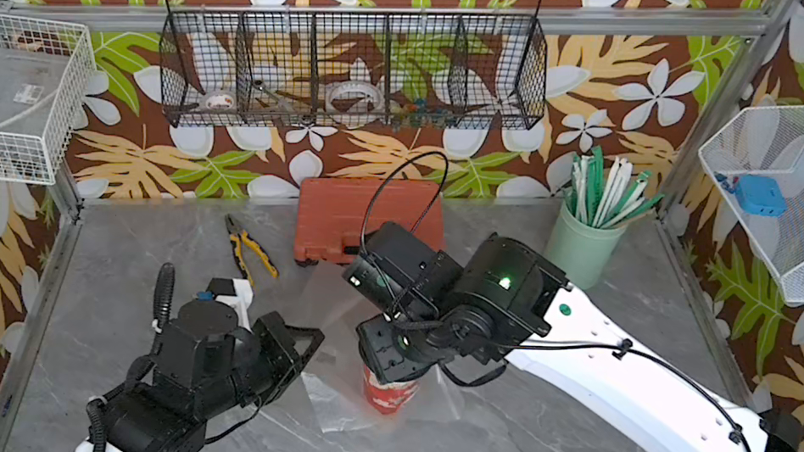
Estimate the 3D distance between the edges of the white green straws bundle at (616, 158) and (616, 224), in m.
0.108
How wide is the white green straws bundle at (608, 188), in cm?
12.1
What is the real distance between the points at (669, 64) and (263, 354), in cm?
84.8
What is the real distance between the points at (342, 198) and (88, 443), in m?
0.761
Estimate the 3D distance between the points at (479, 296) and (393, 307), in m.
0.097
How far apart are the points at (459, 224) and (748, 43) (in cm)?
55.0
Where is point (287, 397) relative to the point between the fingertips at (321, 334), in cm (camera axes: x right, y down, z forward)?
-3.7, 6.7, -4.2
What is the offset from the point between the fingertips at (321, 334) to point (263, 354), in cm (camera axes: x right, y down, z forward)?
-5.9, 1.1, -9.4
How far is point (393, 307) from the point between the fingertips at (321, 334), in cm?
24.7
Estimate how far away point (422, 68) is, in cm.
101.6
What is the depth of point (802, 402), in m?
0.899
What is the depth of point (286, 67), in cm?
100.1
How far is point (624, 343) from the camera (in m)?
0.452
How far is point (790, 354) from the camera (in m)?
0.919
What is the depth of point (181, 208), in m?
1.238
